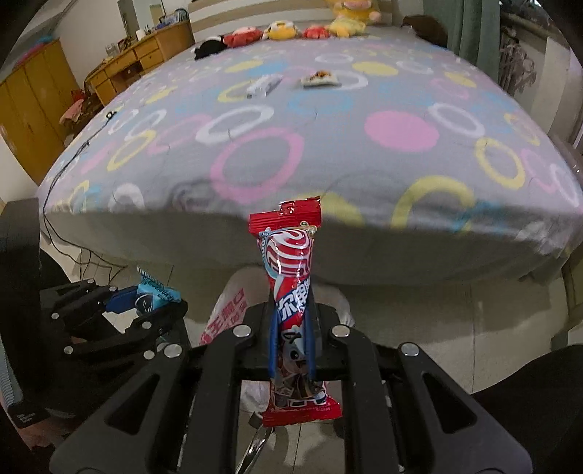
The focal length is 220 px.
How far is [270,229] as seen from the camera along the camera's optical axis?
0.118m

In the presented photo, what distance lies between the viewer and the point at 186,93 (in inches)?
17.05

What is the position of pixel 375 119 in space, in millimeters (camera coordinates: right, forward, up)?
(109, 249, 148)

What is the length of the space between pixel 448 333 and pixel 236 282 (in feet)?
1.908

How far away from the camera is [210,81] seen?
453mm

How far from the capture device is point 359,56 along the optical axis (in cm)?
45.5

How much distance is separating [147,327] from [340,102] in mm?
349

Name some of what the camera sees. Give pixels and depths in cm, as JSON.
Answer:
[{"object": "long red candy wrapper", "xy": [292, 292], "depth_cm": 10.0}]

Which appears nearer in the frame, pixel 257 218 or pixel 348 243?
pixel 257 218

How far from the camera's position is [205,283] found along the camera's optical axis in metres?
0.653

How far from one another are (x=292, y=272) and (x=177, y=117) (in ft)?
1.313

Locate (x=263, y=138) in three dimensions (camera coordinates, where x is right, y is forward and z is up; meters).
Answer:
(-0.033, 0.246, 0.113)

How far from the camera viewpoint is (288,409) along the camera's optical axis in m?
0.085

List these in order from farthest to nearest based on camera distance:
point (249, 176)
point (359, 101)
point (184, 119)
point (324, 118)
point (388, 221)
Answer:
point (184, 119)
point (359, 101)
point (324, 118)
point (249, 176)
point (388, 221)

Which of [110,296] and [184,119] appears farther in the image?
[184,119]

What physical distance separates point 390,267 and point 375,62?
0.509 m

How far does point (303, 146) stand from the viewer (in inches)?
9.04

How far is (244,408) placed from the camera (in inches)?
17.42
